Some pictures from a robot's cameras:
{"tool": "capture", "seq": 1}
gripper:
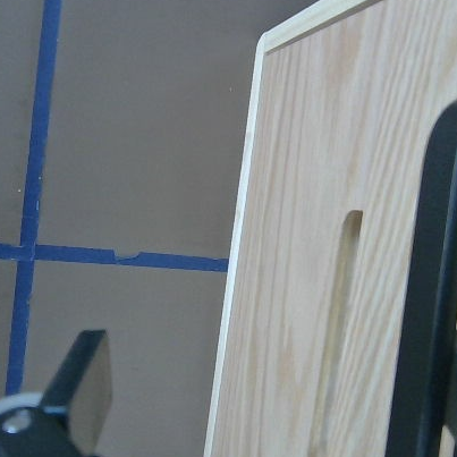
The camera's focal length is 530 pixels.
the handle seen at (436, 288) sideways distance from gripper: Right: 4.0 centimetres.
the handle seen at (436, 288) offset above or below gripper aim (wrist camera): Up: 2.7 centimetres.
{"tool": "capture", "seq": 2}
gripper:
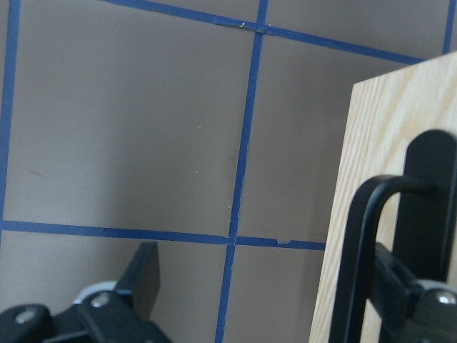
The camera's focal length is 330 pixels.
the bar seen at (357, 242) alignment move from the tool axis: Right: 3.7 centimetres; up: 1.6 centimetres.
